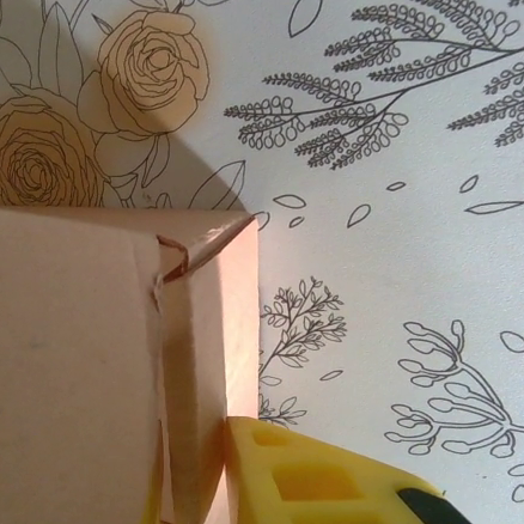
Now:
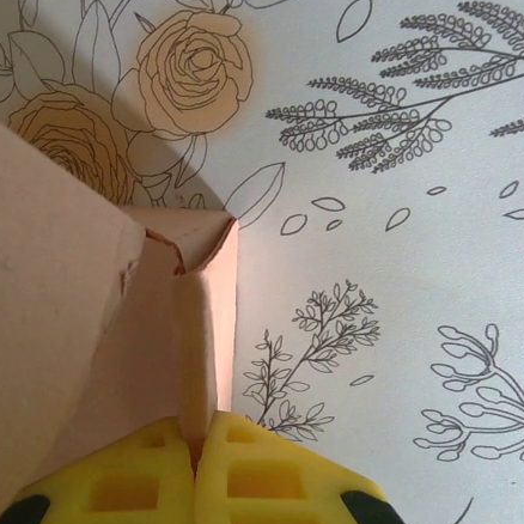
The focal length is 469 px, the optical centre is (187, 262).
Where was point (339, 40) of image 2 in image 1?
[291, 34]
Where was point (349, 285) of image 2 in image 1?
[315, 281]
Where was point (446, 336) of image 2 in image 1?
[412, 332]
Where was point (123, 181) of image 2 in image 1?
[93, 181]
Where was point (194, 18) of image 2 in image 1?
[149, 18]
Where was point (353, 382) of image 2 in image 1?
[323, 377]
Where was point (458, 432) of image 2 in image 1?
[428, 427]
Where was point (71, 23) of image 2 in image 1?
[34, 26]
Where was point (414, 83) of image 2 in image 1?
[368, 76]
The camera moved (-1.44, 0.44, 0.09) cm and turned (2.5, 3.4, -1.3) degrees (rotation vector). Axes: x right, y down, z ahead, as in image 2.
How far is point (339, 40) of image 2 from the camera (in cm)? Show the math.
Same point in image 1: (291, 34)
Lens distortion: small
With the camera's turn undone = (291, 34) rotated by (-2.5, -3.4, 1.3) degrees = (265, 63)
Disparity in x = 265 - 339 = -74 px
Pixels from centre = 265 - 187 = 78 px
Depth = (focal length * move right - pixels from centre * move ahead) / disparity = (469 * (-1.44) - 78 * 0.09) / (-74) = (-675.36 - 7.02) / (-74) = -682.38 / (-74) = 9.2 cm
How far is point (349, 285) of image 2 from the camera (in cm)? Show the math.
Same point in image 1: (315, 281)
Lens distortion: small
With the camera's turn undone = (315, 281) rotated by (-2.5, -3.4, 1.3) degrees = (285, 304)
Disparity in x = 285 - 349 = -64 px
Pixels from centre = 285 - 187 = 98 px
Depth = (focal length * move right - pixels from centre * move ahead) / disparity = (469 * (-1.44) - 98 * 0.09) / (-64) = (-675.36 - 8.82) / (-64) = -684.18 / (-64) = 10.7 cm
